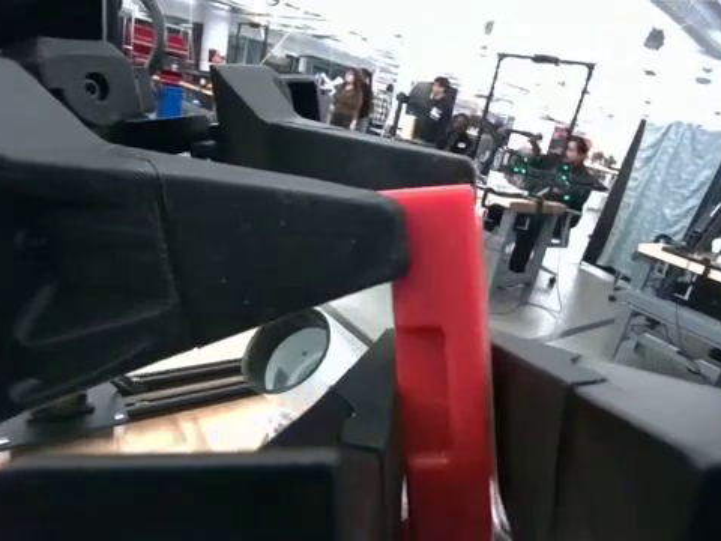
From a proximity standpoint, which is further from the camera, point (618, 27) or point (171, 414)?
point (618, 27)

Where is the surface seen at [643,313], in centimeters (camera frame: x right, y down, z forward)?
(180.0, 27.2, 296.4)

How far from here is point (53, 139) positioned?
0.276ft

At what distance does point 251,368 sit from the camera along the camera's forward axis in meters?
0.557

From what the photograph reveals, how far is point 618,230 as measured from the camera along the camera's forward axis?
16.419 feet

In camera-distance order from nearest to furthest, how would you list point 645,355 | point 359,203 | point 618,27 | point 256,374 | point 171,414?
point 359,203, point 256,374, point 171,414, point 645,355, point 618,27

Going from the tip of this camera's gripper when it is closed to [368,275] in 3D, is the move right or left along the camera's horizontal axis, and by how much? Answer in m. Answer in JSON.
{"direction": "left", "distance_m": 0.017}

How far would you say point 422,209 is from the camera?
77mm

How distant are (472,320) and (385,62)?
559.4 centimetres

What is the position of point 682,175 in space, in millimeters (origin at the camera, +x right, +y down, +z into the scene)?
(3130, -927, 4487)

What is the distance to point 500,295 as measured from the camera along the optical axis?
381.6cm

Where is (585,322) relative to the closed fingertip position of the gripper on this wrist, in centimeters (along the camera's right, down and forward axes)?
(174.7, 38.8, 359.6)

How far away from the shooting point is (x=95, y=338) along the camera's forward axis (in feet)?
0.297

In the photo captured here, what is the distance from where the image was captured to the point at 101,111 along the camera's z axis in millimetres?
136

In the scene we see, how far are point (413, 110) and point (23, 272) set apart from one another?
463.1 centimetres

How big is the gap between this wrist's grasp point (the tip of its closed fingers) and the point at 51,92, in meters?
0.118

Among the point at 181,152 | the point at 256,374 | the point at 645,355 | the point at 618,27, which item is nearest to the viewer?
the point at 181,152

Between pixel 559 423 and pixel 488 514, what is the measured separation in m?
0.028

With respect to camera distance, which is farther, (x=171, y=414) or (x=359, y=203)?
(x=171, y=414)

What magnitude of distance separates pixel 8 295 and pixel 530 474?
9.1cm

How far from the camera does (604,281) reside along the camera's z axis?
4.922 meters

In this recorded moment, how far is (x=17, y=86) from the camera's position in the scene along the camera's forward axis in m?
0.088

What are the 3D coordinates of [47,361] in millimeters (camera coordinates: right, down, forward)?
(-57, 17, 93)

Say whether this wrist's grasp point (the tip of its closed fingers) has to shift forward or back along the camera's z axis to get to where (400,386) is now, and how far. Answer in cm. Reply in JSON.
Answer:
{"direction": "back", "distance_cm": 2.8}

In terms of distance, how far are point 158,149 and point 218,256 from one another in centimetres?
7.7

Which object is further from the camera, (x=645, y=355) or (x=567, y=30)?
(x=567, y=30)

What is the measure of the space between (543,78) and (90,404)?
424.4cm
